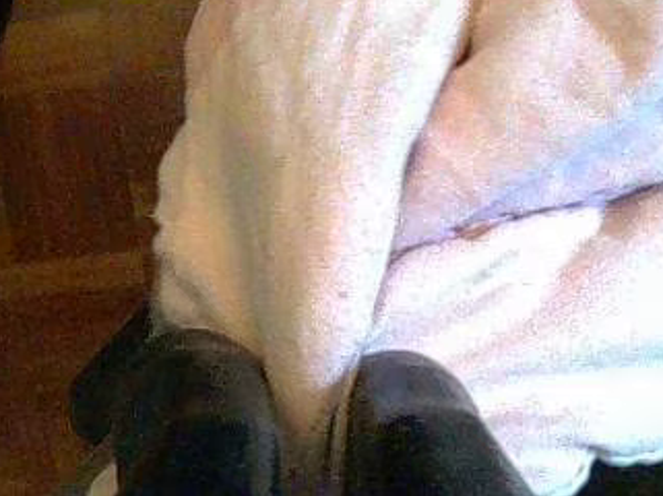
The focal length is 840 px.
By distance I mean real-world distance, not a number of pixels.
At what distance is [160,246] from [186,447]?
44 mm

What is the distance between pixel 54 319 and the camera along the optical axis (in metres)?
0.714

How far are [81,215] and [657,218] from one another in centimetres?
64.1

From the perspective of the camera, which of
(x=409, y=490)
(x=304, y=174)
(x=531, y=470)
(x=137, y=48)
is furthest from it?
(x=137, y=48)

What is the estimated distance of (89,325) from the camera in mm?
712

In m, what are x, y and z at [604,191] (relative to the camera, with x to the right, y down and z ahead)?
(0.034, -0.007, 0.106)

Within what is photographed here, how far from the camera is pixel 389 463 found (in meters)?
0.072

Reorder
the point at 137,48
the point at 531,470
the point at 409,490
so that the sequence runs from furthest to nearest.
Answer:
the point at 137,48 > the point at 531,470 > the point at 409,490

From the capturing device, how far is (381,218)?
89 millimetres

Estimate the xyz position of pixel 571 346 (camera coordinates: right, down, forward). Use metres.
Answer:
(0.030, 0.012, 0.104)

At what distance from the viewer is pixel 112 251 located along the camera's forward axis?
699 millimetres

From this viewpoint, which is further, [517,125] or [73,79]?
[73,79]

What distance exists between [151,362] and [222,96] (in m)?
0.036

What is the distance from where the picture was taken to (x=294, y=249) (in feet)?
0.287

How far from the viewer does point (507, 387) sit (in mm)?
107

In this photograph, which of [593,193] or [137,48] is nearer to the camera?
[593,193]

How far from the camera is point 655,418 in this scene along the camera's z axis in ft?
0.375

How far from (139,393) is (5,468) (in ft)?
2.447

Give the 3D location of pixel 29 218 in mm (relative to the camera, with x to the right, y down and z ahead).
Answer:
(-261, -26, 698)

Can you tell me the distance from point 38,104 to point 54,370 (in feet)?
0.765

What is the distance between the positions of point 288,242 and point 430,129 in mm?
22

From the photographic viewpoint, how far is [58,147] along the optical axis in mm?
685
